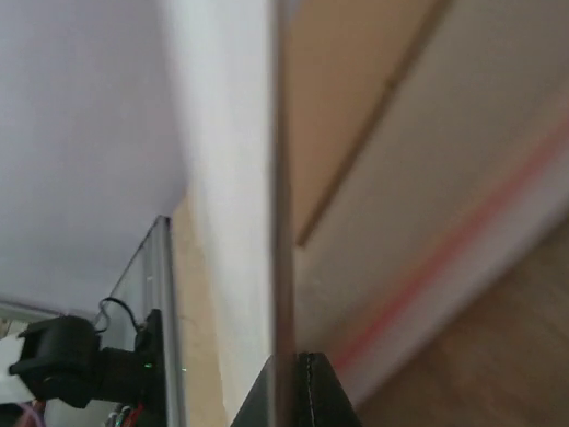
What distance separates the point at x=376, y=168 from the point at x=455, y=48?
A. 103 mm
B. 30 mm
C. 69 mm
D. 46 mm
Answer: A
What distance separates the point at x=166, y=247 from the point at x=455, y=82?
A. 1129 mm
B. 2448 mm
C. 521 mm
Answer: C
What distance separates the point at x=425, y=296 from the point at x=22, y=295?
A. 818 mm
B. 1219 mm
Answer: A
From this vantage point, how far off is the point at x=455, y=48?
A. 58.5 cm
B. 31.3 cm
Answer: B
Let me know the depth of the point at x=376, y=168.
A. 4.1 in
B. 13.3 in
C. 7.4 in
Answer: B
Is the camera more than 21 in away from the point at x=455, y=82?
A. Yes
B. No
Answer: B
